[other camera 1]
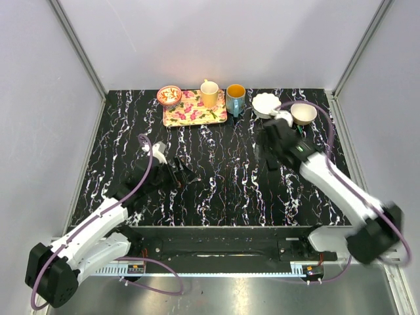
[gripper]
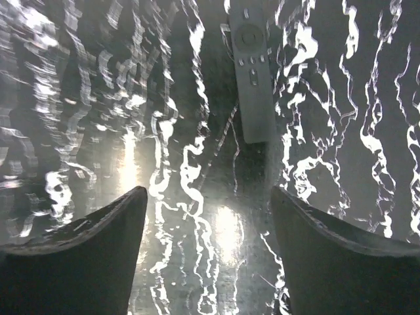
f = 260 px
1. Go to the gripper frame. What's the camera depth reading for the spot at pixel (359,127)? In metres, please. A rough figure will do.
About 0.30 meters.
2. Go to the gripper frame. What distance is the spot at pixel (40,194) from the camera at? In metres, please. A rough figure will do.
It's about 0.33 meters away.
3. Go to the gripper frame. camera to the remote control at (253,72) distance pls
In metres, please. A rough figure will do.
Somewhere near 0.30 meters.
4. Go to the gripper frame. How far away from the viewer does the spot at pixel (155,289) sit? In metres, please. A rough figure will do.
The depth is 0.34 meters.
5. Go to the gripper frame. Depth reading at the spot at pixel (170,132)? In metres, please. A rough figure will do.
The depth is 0.31 meters.
